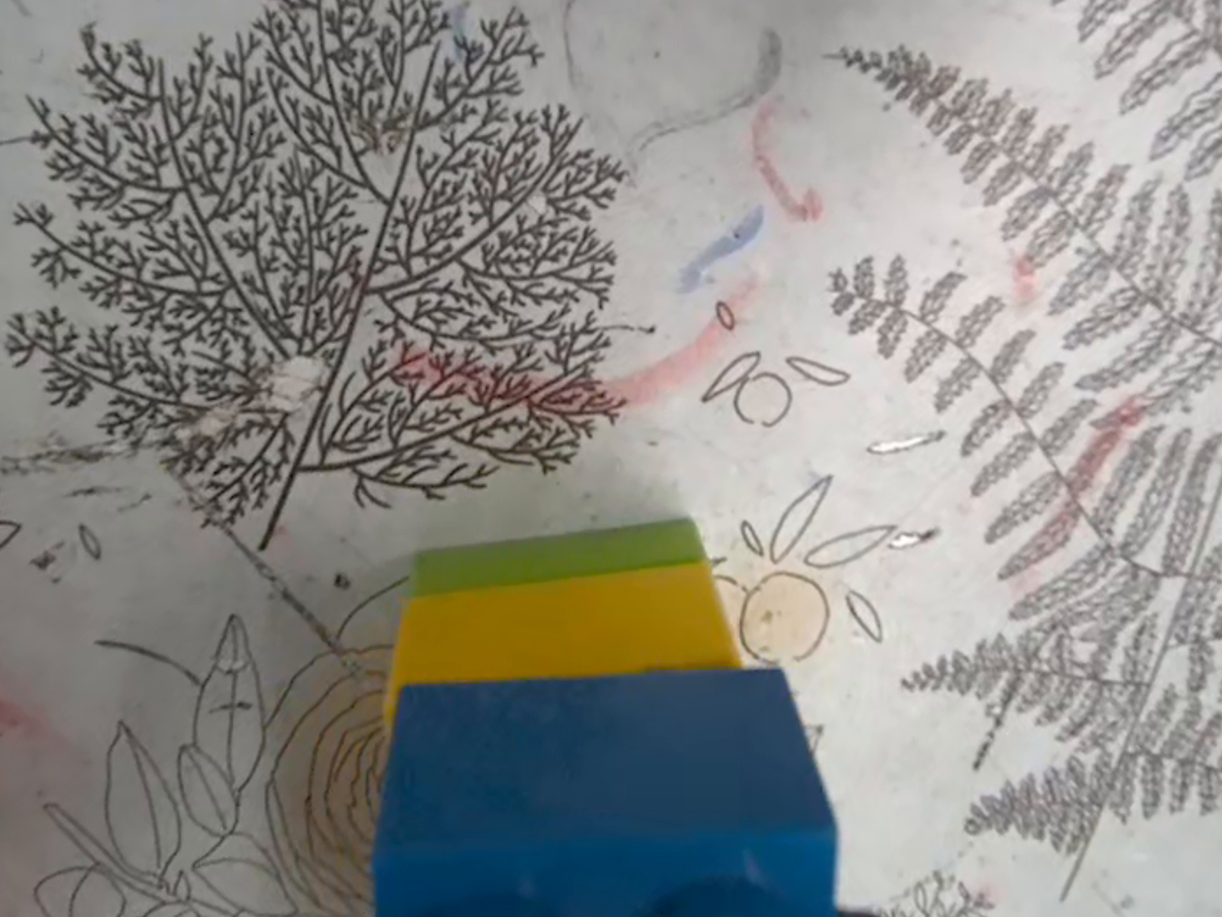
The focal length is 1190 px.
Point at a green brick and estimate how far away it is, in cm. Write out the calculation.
Pixel: (635, 546)
Edge pixels: (412, 575), (701, 539)
Span in pixels = √((701 − 412)² + (575 − 539)²) = 291 px
True span ≈ 3.1 cm
Depth = focal length × true span / span in pixels = 1190 × 3.1 / 291 = 12.7 cm
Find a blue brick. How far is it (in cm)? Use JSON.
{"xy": [612, 838], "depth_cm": 7.8}
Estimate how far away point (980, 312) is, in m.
0.129
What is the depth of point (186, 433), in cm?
12.6
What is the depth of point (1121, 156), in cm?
12.7
